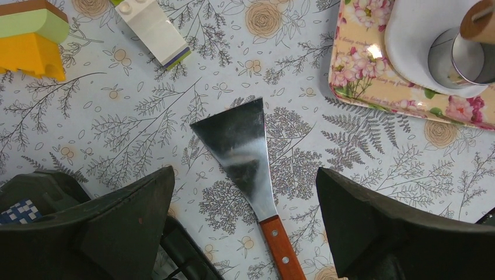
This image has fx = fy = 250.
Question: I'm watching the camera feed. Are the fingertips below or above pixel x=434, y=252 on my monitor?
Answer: above

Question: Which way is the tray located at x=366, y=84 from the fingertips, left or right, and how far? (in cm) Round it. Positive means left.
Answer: -13

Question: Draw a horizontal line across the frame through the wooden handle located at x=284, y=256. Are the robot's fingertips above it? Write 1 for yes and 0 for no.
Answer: 1

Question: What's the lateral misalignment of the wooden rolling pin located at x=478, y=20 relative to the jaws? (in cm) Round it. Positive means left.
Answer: -18

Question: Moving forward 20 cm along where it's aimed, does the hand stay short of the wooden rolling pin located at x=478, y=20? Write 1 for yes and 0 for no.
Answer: 0

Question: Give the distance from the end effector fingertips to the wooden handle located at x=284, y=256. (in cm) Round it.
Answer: 16

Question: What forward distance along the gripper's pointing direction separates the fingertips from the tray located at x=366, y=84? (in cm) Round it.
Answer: 15

